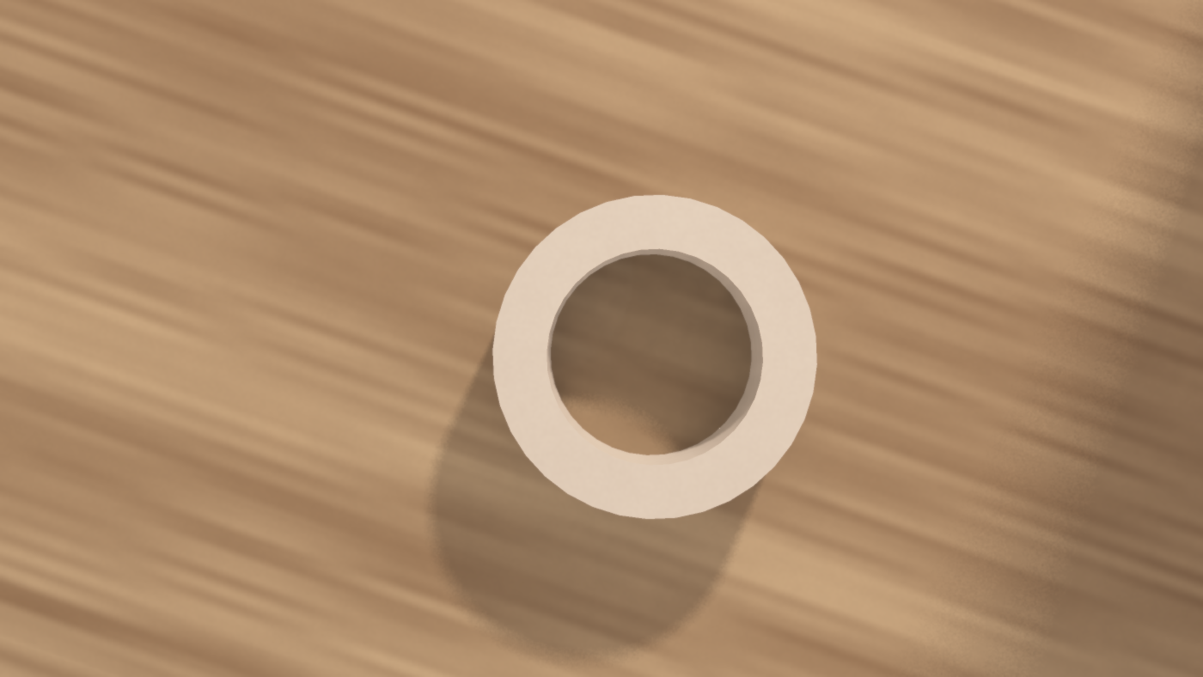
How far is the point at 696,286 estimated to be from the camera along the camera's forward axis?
0.269m

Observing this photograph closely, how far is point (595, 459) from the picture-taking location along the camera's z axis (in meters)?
0.250

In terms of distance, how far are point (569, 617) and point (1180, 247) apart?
0.114 meters

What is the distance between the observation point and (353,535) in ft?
0.883

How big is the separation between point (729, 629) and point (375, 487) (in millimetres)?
61

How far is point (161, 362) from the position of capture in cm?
26.9

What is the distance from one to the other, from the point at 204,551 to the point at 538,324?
2.67 inches

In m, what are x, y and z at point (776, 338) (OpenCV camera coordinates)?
(0.026, 0.000, 0.250)

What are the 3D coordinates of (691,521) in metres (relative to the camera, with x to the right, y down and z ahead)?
(0.014, 0.029, 0.269)

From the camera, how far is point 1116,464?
0.269 m

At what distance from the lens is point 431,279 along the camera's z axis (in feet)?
0.882

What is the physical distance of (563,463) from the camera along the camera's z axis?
0.250 meters

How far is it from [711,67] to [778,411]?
5.8cm

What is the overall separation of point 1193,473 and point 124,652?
0.173 m

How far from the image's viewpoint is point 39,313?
0.269 m

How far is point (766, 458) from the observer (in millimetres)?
250

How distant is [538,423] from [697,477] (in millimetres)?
25

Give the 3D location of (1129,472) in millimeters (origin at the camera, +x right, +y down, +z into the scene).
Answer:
(84, 21, 269)
